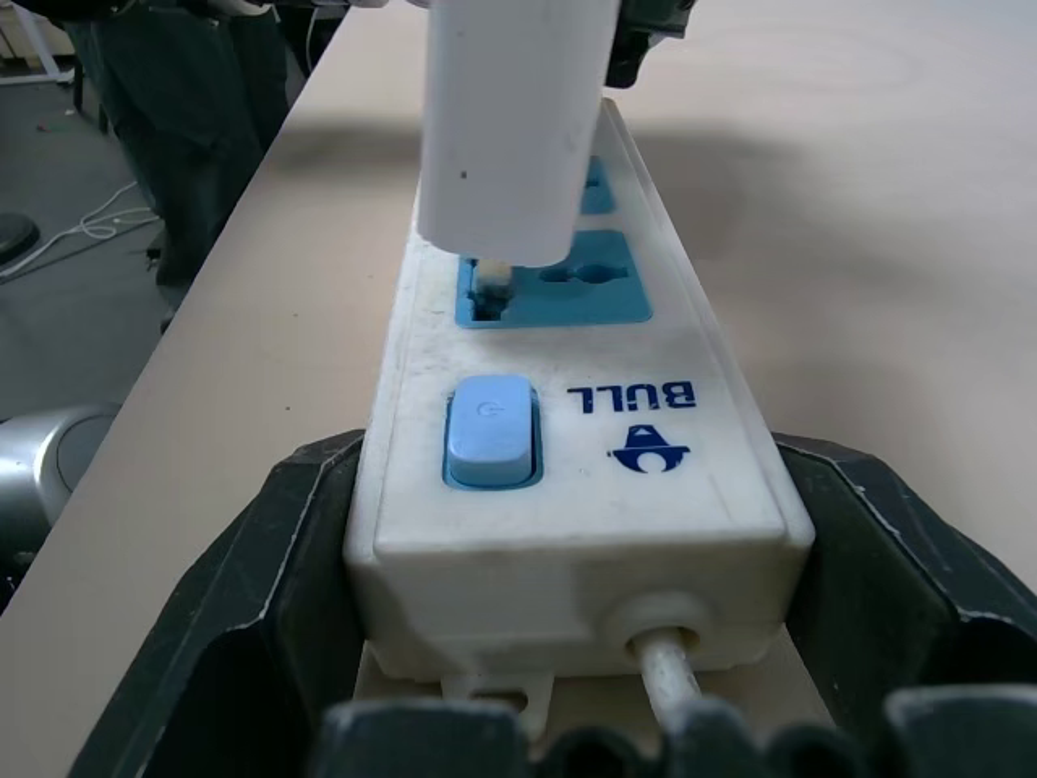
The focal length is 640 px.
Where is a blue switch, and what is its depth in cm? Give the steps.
Position in the image: (490, 430)
Edges: (446, 431), (538, 431)
Size in the image = 538 - 446 = 92 px
Physical size ≈ 1.1 cm
Distance from the camera = focal length × physical size / size in the image = 640 × 1.1 / 92 = 7.7 cm
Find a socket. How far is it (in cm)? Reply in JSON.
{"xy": [550, 281], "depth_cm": 11.0}
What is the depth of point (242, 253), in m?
0.198
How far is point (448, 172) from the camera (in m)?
0.078
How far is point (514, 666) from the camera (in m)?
0.084
